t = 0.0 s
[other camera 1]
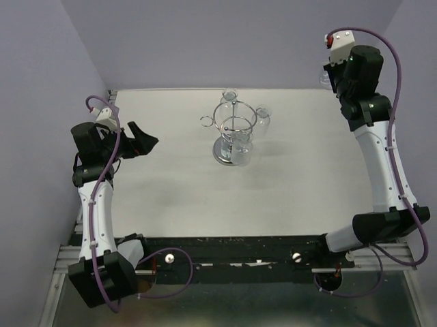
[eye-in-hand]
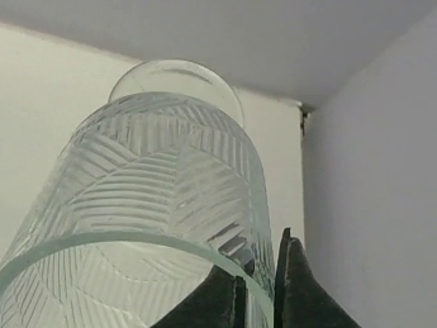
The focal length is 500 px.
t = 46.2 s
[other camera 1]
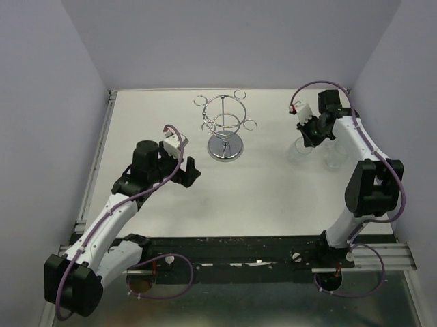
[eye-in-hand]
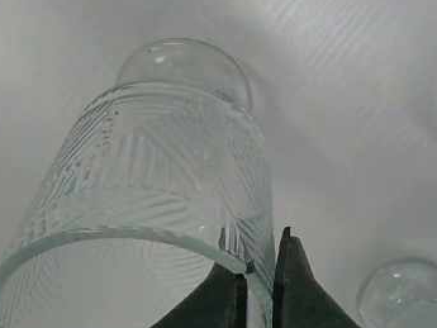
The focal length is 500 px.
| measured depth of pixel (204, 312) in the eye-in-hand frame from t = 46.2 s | 0.089 m |
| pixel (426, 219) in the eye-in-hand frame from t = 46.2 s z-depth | 0.258 m |
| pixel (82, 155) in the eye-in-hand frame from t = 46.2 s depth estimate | 0.129 m |
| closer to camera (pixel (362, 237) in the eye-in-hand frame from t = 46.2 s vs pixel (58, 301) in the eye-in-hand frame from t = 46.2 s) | pixel (58, 301) in the eye-in-hand frame from t = 46.2 s |
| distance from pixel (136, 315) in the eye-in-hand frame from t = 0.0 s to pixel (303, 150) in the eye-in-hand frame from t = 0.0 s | 0.572 m |
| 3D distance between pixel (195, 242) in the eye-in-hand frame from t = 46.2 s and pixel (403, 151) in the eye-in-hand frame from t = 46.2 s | 0.171 m |
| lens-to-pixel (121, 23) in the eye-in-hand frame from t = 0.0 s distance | 0.593 m |
